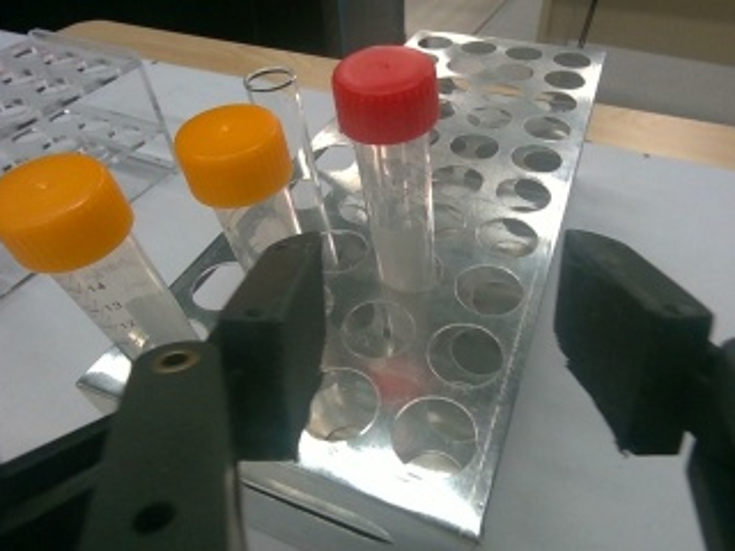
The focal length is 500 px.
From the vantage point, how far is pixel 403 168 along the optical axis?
110mm

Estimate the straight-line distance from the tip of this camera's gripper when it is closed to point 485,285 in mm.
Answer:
32

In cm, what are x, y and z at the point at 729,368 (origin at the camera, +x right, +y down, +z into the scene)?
(4.9, 1.3, 6.4)

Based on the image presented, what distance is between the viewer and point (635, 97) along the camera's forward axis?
1.825 m

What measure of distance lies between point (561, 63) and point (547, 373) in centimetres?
15.0

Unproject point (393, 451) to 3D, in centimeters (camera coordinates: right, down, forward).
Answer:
(0.6, 3.8, 10.8)

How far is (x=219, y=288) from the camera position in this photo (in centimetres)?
14.5

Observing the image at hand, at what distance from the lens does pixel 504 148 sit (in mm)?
188

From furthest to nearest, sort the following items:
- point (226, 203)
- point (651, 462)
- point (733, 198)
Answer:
point (733, 198) > point (651, 462) > point (226, 203)

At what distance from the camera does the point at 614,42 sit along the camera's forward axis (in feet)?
4.122

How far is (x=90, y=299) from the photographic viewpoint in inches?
3.98

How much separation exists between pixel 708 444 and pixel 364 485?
0.210 feet

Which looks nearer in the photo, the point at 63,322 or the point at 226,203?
the point at 226,203

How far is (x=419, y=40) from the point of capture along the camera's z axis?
266mm

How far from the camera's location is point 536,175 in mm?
174

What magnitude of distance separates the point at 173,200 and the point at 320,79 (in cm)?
21.2

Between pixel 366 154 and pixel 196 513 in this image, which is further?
pixel 366 154

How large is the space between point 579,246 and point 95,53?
0.936 feet

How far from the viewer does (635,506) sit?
0.534 ft

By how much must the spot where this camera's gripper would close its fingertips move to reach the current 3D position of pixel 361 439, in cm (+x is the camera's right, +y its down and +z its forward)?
(-1.9, 2.8, -0.1)

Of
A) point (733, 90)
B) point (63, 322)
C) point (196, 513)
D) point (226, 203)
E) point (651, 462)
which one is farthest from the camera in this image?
point (733, 90)

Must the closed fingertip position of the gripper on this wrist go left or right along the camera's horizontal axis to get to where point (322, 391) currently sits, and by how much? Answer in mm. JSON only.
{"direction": "left", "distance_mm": 28}

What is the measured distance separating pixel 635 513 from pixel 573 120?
150mm

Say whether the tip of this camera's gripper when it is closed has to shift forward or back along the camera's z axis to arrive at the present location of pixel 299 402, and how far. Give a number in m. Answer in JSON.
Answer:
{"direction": "back", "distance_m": 0.026}

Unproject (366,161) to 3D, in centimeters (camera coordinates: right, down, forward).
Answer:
(0.0, -2.5, 11.0)

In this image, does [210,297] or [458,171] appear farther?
[458,171]

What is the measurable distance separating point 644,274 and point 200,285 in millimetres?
115
